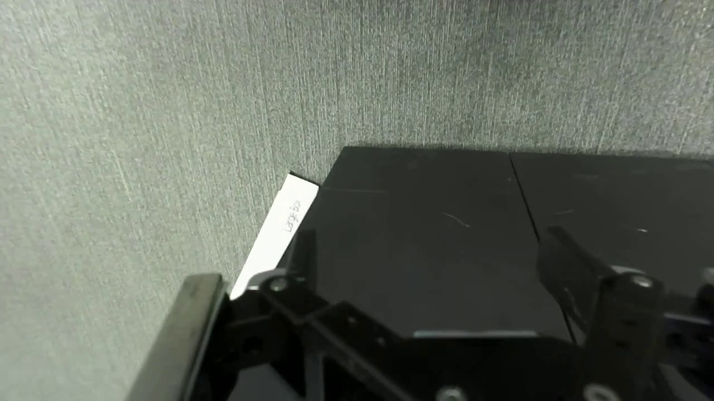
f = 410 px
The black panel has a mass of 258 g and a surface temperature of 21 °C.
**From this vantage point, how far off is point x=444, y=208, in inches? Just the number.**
23.0

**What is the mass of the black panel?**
The mass of the black panel is 258 g.

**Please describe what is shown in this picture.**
A dark gripper is positioned above flat black panels on a grey, textured surface, with a white strip bearing handwriting beside the panels.

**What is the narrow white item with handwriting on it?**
It appears to be a paper-like strip or label.

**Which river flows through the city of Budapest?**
The Danube

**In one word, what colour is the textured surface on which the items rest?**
Grey

